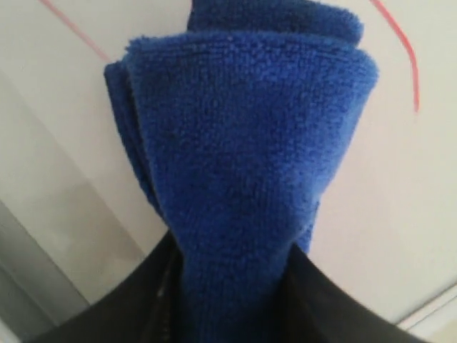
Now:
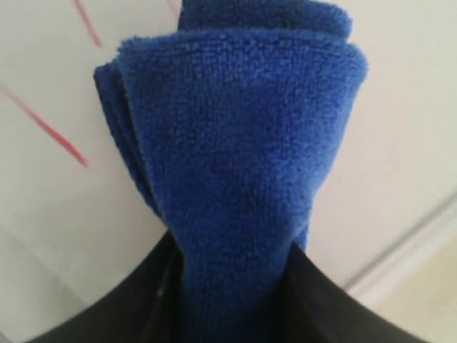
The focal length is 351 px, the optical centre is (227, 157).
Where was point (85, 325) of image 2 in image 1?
on the gripper
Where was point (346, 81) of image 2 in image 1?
moved
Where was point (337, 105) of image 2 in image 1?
moved
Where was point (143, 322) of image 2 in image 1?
on the gripper
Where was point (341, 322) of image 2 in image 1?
on the gripper
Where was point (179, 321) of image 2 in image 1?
on the gripper
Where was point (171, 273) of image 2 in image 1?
on the gripper
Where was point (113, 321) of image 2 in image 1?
on the gripper
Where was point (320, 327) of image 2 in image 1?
on the gripper
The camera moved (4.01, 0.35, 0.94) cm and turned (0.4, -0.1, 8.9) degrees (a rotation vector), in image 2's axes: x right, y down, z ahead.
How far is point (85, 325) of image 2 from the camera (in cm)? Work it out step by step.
In image 1: it moves with the camera, so can't triangulate
Depth by eye ~ 6.4 cm
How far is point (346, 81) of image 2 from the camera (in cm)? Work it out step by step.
In image 1: it moved, so can't triangulate
Depth by eye ~ 8.0 cm
